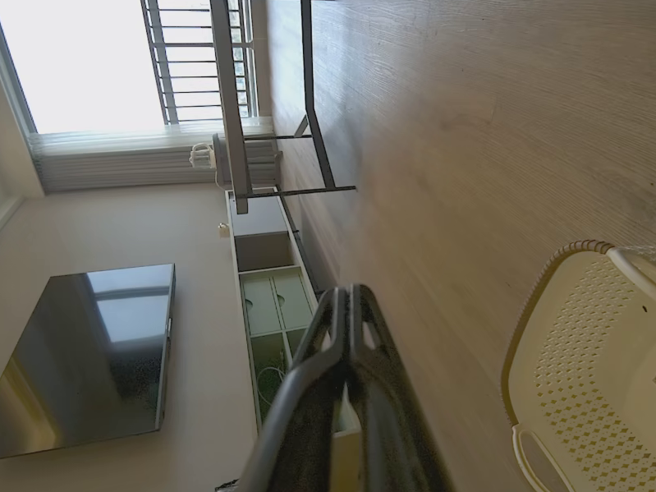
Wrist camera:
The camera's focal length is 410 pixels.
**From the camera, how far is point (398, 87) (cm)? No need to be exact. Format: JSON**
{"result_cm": 125}

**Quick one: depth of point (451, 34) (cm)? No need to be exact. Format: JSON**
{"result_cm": 90}

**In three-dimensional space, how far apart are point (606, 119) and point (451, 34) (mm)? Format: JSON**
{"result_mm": 507}

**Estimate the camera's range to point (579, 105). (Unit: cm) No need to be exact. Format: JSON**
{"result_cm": 56}

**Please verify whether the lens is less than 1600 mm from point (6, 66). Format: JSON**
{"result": false}

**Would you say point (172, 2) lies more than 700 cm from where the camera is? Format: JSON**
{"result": false}

